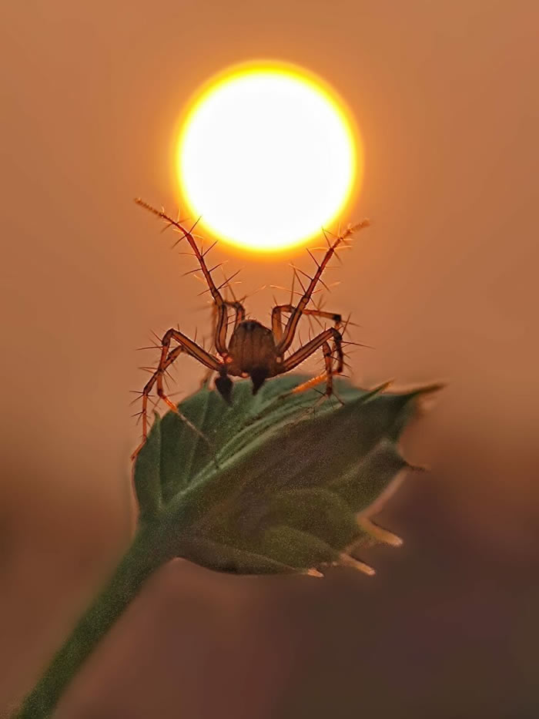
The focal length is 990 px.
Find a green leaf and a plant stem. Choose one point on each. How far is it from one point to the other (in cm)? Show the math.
Green leaf: at (250, 495), depth ≈ 5.7 cm
Plant stem: at (97, 619), depth ≈ 5.5 cm
Difference in the image plane ≈ 1.1 cm
Depth difference = 5.7 - 5.5 = 0.2 cm
Straight-line distance = √(difference in the image plane² + depth difference²) = √(1.1² + 0.2²) = 1.1 cm
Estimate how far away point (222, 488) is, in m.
0.06
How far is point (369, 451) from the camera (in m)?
0.06
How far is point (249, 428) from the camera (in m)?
0.06
